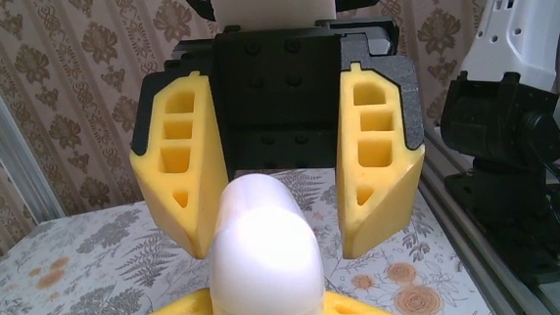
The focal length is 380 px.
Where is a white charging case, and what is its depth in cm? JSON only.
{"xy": [268, 269], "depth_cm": 6.6}
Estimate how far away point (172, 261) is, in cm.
50.8
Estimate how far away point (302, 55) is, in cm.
15.4
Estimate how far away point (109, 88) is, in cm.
70.2
